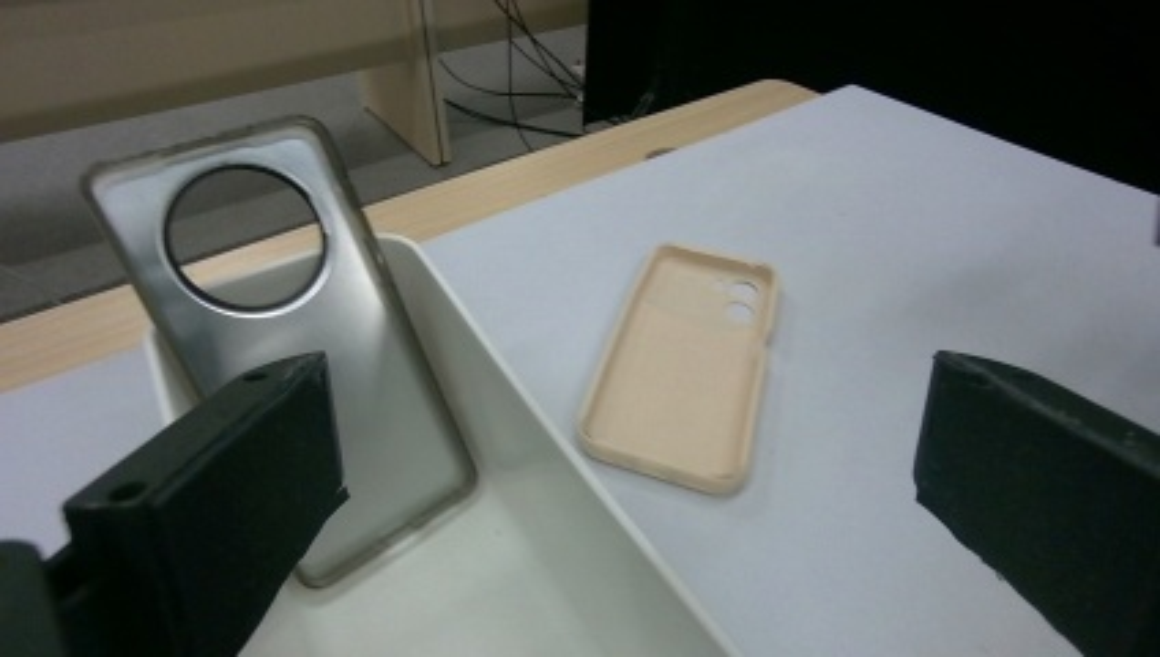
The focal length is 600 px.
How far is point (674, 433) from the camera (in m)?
0.291
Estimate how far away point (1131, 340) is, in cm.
34.8
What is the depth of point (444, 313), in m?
0.225
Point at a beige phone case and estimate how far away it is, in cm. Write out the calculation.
Pixel: (674, 395)
Opposite edges: (606, 350), (762, 383)
Apparent size = sqrt((762 - 606)^2 + (383 - 350)^2) = 159 px
True size: about 8.4 cm
Depth = focal length * true size / apparent size = 600 * 8.4 / 159 = 31.7 cm
